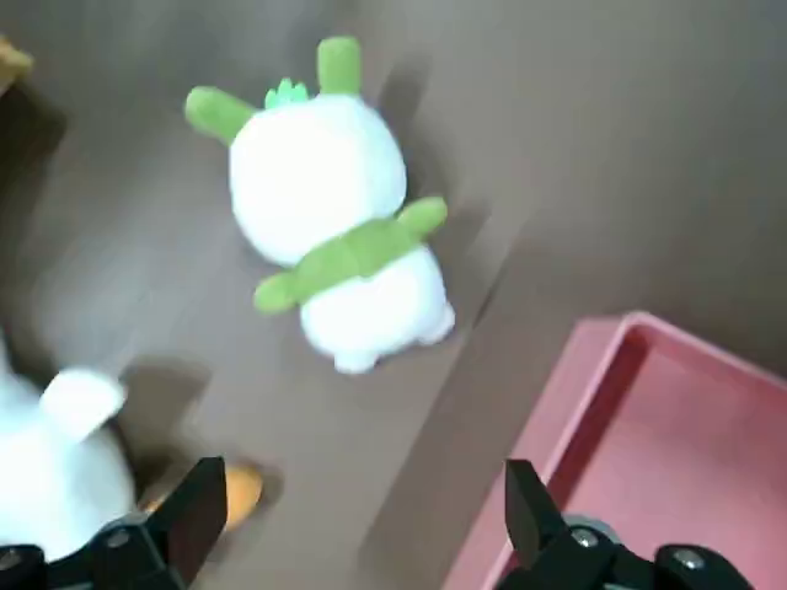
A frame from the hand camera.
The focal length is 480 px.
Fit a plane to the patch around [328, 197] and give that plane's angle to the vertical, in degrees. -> 77
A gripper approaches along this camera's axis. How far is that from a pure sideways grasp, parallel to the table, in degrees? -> 88
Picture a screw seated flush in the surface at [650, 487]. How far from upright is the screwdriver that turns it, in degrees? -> 0
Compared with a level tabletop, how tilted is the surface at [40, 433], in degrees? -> 34
